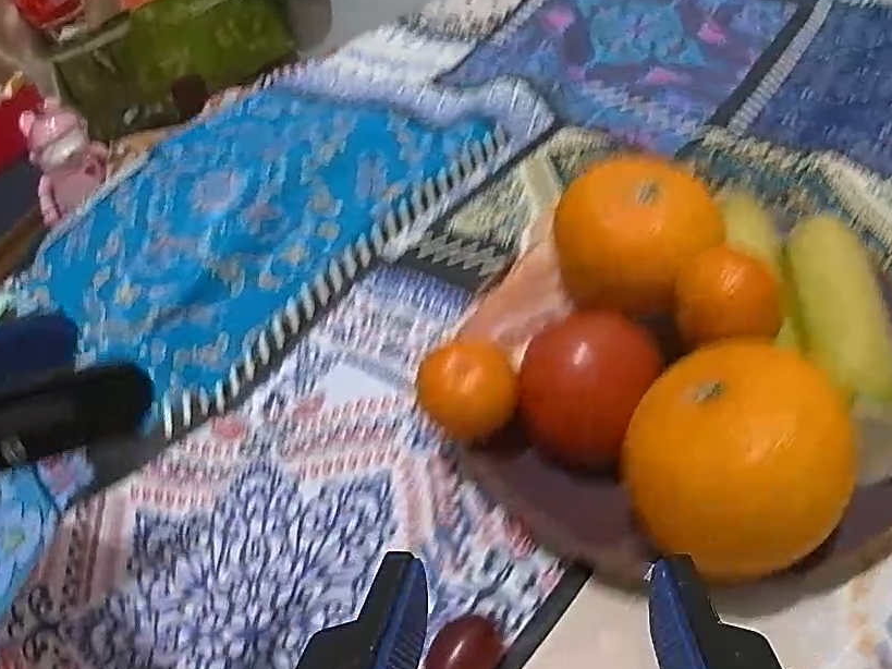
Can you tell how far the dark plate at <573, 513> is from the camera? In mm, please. 207 mm
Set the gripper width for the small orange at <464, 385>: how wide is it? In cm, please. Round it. 3 cm
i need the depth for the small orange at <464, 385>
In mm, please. 207 mm
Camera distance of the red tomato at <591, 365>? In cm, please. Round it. 20 cm
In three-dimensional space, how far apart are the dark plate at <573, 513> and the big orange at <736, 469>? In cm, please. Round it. 6 cm
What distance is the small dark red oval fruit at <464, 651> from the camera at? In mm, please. 180 mm
